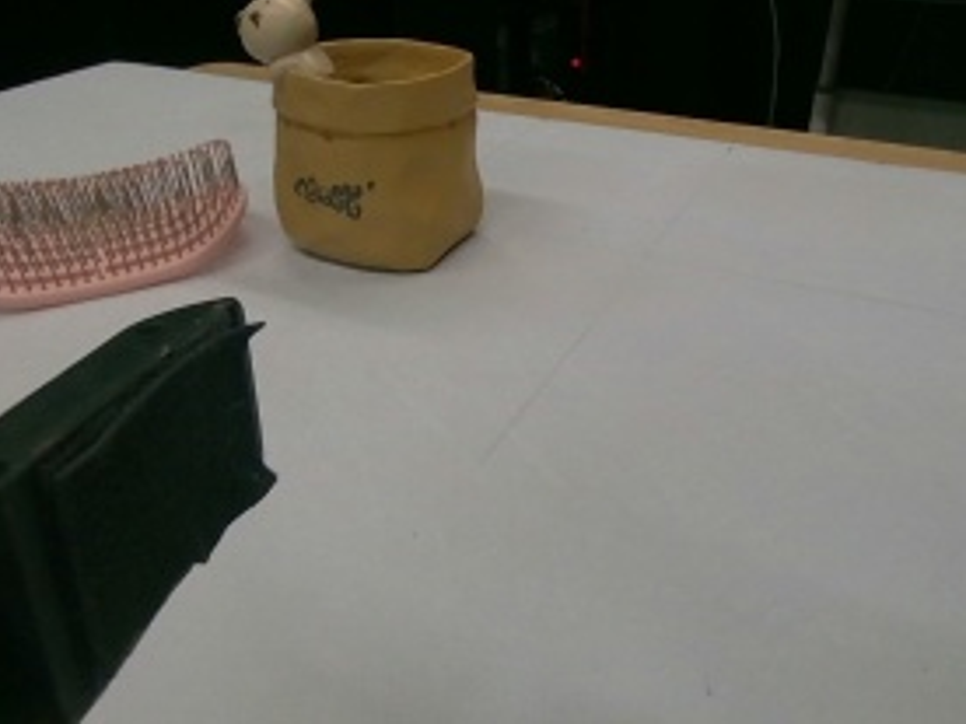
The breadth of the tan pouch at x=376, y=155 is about 7.8 cm.
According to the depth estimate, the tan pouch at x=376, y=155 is 27.9 cm from the camera.
